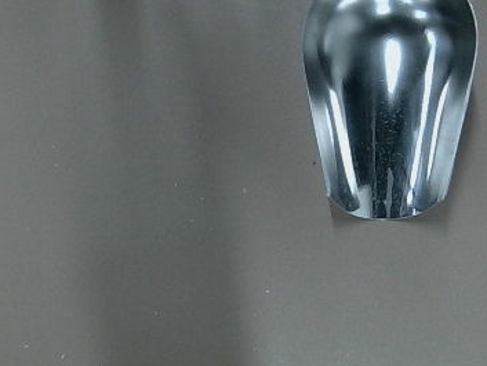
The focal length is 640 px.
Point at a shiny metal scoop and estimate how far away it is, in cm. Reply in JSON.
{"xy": [392, 22], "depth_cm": 35.3}
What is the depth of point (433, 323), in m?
0.38
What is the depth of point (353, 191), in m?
0.37
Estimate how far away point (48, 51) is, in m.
0.41
